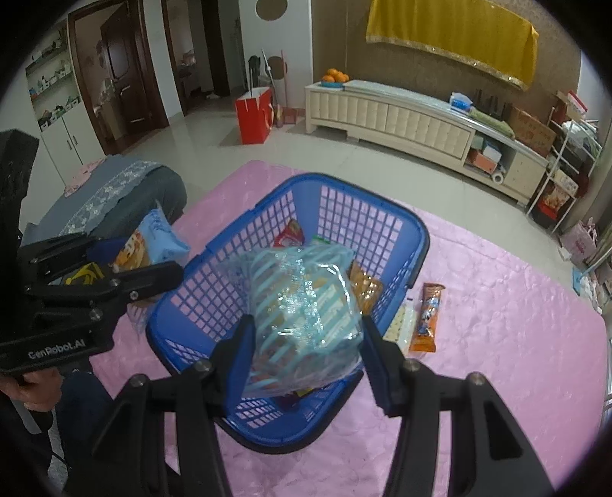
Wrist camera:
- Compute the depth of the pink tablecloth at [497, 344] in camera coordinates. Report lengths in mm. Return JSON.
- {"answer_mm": 253}
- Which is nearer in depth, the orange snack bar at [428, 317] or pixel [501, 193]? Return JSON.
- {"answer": "orange snack bar at [428, 317]"}
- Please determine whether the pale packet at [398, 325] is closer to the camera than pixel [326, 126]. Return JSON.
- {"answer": true}
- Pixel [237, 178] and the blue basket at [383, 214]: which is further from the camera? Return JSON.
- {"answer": "pixel [237, 178]"}
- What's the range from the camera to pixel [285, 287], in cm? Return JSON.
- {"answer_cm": 11.2}
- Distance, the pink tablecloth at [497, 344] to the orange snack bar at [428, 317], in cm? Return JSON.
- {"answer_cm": 14.6}
